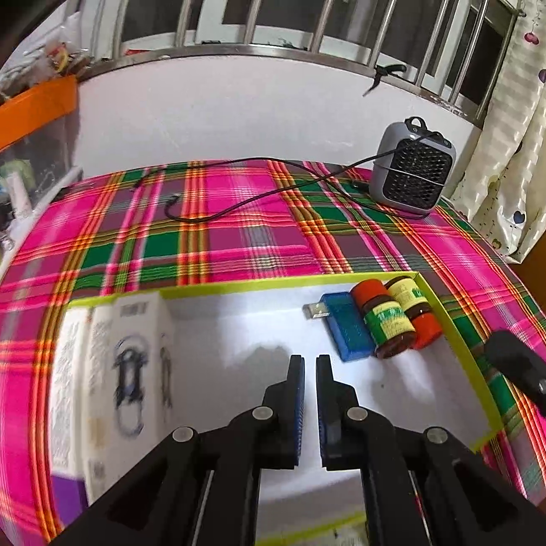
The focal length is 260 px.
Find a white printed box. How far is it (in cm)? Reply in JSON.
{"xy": [117, 370], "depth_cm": 9.6}
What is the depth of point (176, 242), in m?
0.222
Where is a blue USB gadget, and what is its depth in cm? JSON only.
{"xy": [348, 332], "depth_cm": 17.7}
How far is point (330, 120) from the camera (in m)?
0.484
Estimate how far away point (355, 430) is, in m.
0.071
